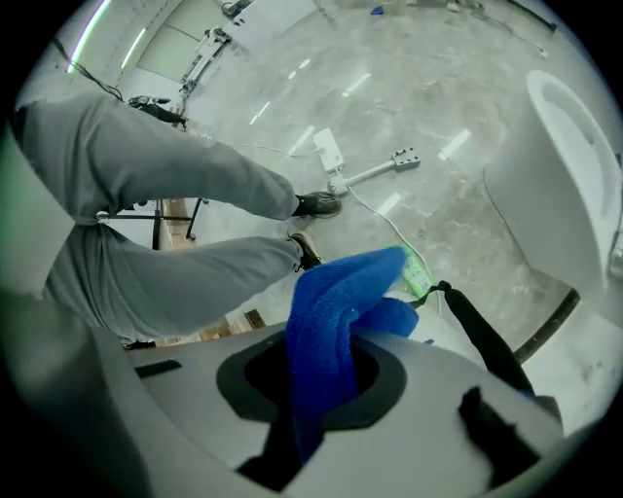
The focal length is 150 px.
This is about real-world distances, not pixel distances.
distance from pixel (x=299, y=114) to pixel (x=241, y=124):
69.5cm
deeper object, pixel (x=299, y=114) vs pixel (x=360, y=212):
Pixel (x=299, y=114)
estimated 3D distance, pixel (x=281, y=117) to pixel (x=428, y=173):
103.6cm
pixel (x=325, y=165) z-depth:
72.2cm
